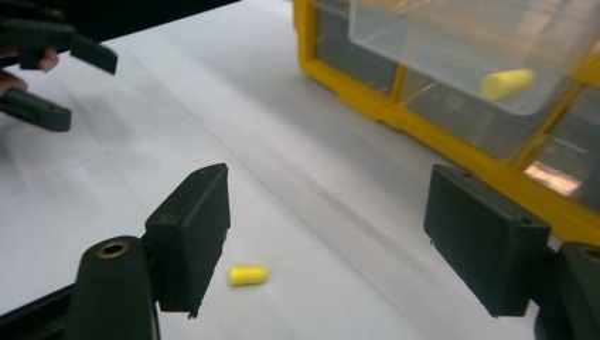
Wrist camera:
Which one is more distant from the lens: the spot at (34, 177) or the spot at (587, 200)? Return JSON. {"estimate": "spot at (34, 177)"}
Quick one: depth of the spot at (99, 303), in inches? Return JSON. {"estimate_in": 2.0}
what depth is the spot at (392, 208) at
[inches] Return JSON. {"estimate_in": 10.1}
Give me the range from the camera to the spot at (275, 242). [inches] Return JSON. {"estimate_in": 9.3}
